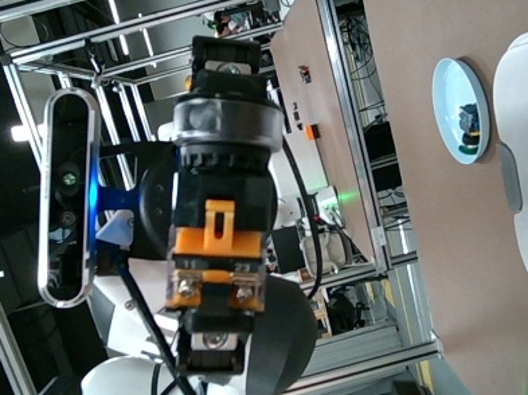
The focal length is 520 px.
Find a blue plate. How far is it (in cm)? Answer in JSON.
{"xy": [458, 93], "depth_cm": 85.8}
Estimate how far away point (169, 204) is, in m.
0.29
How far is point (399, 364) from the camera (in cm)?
140.5
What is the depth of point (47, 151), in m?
0.28
